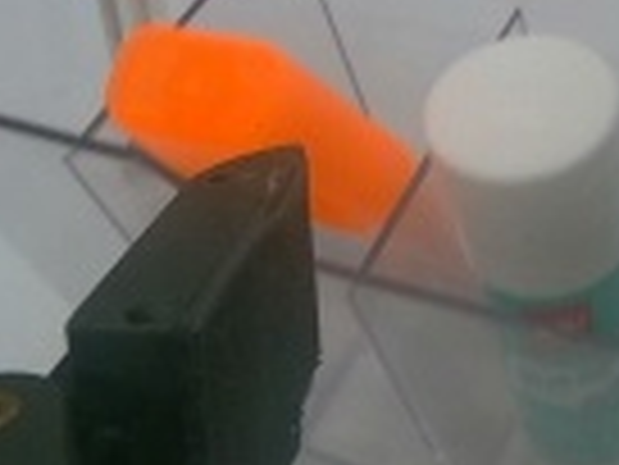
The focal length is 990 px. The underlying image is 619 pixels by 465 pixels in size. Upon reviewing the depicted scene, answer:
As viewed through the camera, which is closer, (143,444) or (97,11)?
(143,444)

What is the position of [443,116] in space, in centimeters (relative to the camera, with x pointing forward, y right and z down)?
(12.7, 1.8, -1.5)

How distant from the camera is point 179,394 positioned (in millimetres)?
74

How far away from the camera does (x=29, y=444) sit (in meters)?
0.071

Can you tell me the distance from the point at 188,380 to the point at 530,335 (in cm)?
5.7

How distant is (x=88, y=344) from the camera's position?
2.94 inches

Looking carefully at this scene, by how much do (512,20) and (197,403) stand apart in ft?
0.354

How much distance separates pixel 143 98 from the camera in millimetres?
123

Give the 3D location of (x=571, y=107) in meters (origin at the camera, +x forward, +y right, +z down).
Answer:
(0.121, 0.033, -0.016)

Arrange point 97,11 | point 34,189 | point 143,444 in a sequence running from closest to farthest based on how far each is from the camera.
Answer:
point 143,444
point 34,189
point 97,11

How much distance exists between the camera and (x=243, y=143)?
0.403 ft

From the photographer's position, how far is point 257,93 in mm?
120

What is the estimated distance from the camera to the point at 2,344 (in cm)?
26.6

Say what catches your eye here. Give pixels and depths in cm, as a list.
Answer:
- white-capped glue stick [548, 243]: 12.4 cm
- orange highlighter [252, 125]: 12.1 cm

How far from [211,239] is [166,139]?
4.2 cm

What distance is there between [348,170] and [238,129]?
20 millimetres

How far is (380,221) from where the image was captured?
143mm
